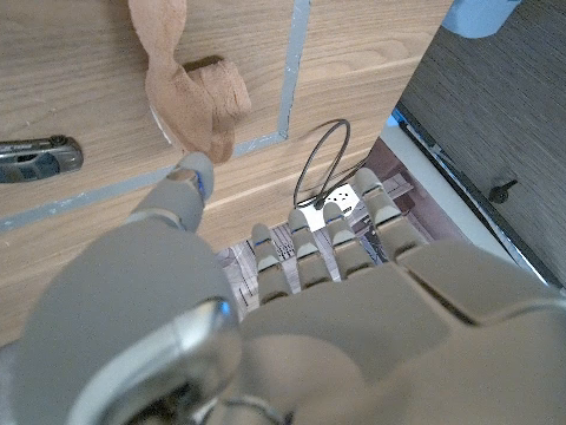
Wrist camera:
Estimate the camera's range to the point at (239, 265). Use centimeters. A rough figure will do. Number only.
55
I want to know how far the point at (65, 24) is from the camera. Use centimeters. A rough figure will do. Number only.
17
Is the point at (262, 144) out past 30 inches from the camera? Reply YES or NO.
NO
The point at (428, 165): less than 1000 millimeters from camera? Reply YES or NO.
NO
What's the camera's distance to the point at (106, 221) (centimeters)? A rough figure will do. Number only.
33
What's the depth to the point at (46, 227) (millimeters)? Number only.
292
